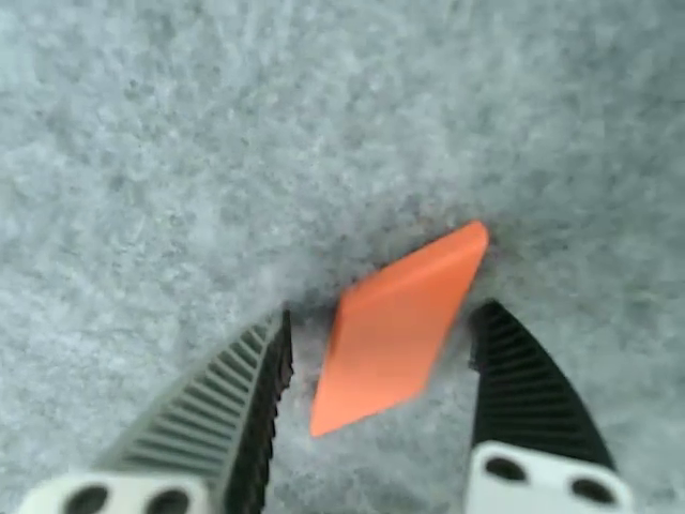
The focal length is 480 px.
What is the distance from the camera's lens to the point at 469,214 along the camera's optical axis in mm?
96

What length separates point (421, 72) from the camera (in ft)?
0.269

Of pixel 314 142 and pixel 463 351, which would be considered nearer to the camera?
pixel 314 142

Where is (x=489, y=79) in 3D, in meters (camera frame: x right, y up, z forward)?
(0.025, 0.030, 0.082)

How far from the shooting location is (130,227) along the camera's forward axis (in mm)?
104

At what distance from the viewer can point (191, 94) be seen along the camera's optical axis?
8.7 centimetres

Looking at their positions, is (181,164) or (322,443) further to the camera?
(322,443)

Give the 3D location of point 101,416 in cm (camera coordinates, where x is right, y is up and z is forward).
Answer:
(-7.0, -4.6, 14.2)

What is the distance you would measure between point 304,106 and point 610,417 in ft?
0.365

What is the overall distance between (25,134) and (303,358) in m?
0.077

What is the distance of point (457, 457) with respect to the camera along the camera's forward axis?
5.60 inches

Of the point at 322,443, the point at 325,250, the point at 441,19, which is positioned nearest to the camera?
the point at 441,19

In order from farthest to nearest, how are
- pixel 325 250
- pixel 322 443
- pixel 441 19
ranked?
1. pixel 322 443
2. pixel 325 250
3. pixel 441 19

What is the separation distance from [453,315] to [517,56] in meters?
0.054

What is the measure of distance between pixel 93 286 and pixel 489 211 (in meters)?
0.091

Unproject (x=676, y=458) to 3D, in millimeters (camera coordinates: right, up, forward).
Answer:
(95, -56, 135)

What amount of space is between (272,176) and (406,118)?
2.8 cm

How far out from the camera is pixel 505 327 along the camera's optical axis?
10.6cm

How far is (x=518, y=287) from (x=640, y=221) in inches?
1.04

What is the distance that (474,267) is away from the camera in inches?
3.87

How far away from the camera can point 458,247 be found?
0.097 meters

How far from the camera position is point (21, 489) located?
0.172 meters

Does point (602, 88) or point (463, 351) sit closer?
point (602, 88)
